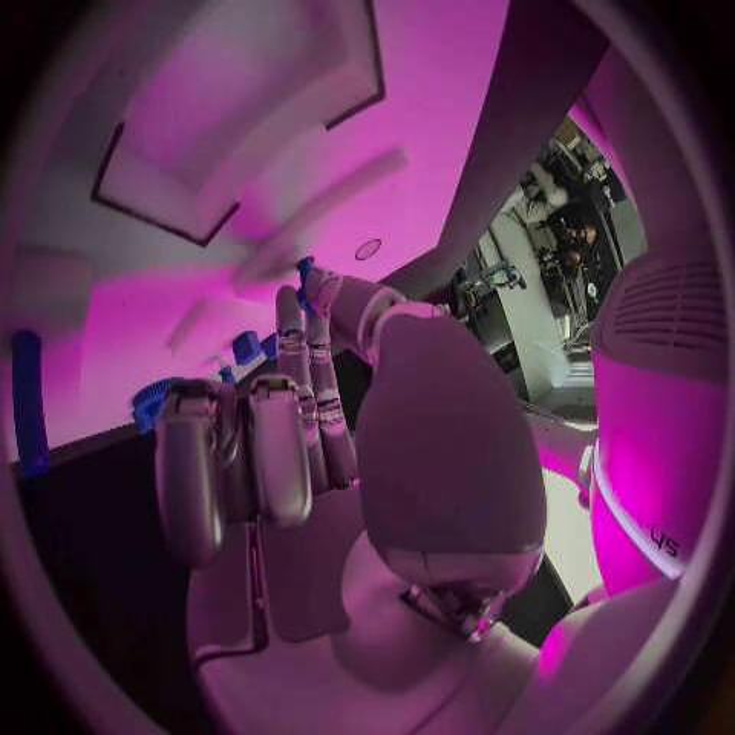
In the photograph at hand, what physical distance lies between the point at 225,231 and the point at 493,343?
65.36 inches

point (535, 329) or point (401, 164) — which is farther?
point (535, 329)

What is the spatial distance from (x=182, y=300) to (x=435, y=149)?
0.512ft

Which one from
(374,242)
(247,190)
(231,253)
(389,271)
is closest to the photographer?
(247,190)

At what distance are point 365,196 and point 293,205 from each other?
0.039m

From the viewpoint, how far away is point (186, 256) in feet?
0.221

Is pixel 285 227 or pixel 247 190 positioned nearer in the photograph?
pixel 247 190

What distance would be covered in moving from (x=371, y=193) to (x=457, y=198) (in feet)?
0.343

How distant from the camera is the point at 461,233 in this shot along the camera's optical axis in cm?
23.9

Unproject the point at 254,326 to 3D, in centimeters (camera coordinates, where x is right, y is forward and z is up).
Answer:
(-9.4, 16.4, 2.7)

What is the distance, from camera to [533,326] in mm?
2252

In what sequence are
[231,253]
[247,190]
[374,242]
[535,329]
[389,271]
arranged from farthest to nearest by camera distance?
1. [535,329]
2. [389,271]
3. [374,242]
4. [231,253]
5. [247,190]

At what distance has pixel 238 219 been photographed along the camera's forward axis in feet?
0.233

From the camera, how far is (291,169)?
0.212 ft

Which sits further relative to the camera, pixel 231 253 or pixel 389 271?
pixel 389 271

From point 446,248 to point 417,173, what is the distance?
0.194m

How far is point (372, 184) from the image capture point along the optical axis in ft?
0.297

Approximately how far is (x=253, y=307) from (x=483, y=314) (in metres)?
1.577

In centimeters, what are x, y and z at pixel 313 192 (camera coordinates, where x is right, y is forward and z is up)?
(-2.3, 8.1, 6.5)

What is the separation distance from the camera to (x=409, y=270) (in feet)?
0.907

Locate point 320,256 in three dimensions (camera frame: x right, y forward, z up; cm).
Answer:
(-2.8, 12.8, 5.8)

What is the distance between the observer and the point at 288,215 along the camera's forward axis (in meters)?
0.085

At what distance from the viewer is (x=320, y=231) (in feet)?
0.343
